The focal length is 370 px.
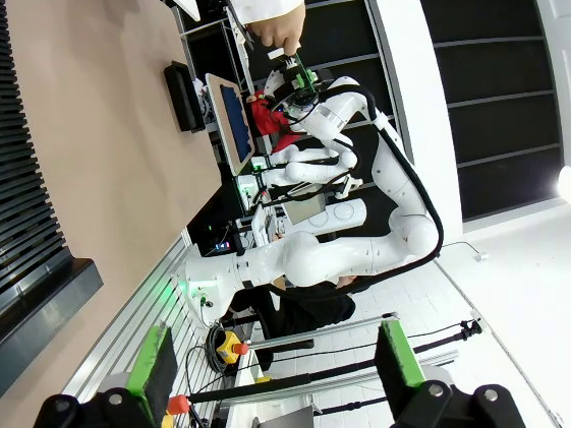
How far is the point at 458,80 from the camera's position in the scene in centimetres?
455.1

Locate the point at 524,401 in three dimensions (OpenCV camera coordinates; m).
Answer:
(1.920, 1.465, 2.220)

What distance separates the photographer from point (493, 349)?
2.89 m

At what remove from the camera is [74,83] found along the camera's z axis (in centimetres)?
41.9

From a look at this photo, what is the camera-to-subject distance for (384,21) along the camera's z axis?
411.5 cm

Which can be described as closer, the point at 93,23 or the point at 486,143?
the point at 93,23

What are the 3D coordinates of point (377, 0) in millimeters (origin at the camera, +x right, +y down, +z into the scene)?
(1163, -2709, 4029)

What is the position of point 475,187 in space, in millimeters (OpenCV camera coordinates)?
(2862, -417, 5039)

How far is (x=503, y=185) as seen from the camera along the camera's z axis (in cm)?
501.7

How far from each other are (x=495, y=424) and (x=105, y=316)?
410 mm

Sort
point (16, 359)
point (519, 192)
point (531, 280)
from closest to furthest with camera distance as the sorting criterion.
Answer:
point (16, 359) → point (531, 280) → point (519, 192)

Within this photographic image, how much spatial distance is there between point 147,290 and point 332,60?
14.770 feet

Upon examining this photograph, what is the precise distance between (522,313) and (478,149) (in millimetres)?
2610

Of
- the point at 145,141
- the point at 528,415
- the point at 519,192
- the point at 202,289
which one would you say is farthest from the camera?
the point at 519,192

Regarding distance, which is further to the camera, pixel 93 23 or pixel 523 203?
pixel 523 203

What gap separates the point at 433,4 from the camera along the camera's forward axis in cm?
421.2

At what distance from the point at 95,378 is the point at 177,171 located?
1.490 feet

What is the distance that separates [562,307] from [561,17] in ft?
13.46

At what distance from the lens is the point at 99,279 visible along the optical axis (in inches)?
12.76

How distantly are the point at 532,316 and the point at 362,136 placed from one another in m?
3.15

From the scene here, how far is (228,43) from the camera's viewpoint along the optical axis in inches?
161.03

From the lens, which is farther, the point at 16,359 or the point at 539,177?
the point at 539,177

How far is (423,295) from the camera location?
4.08 m
